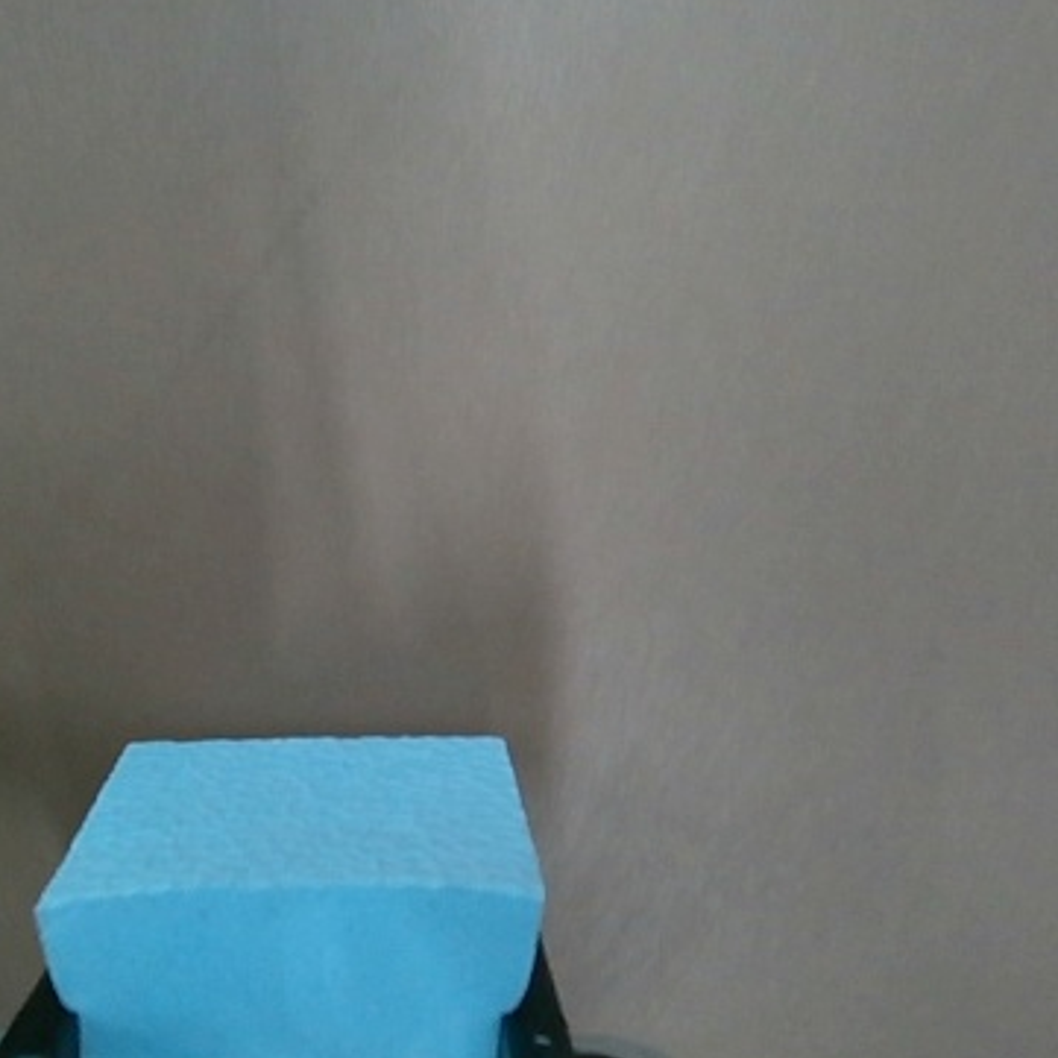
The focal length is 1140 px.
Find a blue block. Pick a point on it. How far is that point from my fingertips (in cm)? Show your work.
Where the fingertips would meet: pixel (304, 1022), depth ≈ 16.4 cm
Blue block: pixel (291, 930), depth ≈ 12.7 cm
Ahead = object depth − fingertip depth = 12.7 − 16.4 = -3.7 cm
Right of the fingertips ≈ 0.1 cm
Down from the fingertips ≈ -2.4 cm
Total distance = √(ahead² + right² + down²) = √((-3.7)² + 0.1² + (-2.4)²) = 4.4 cm
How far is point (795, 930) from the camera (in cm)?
19.1
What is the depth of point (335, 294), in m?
0.178
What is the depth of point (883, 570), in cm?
18.2
